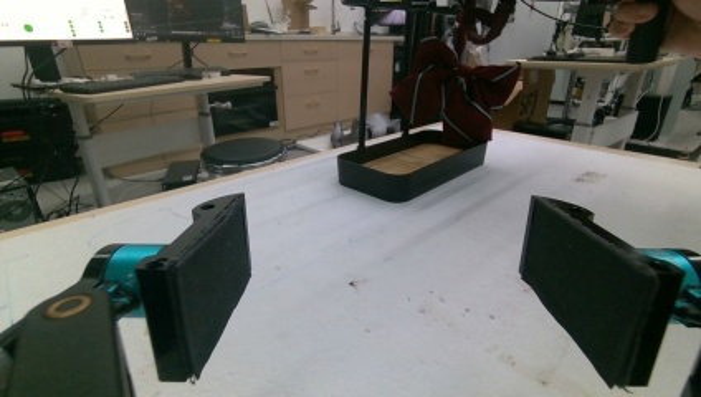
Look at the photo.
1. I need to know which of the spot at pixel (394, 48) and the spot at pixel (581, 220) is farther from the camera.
The spot at pixel (394, 48) is farther.
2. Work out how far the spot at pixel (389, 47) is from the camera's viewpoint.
Depth: 3.36 m.
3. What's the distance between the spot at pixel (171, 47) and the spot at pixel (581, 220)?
It's about 2.59 m.
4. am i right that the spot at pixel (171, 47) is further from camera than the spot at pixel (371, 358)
yes
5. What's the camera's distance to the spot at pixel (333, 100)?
Maybe 3.12 m.
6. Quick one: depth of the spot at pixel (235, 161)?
Estimated at 1.23 m.
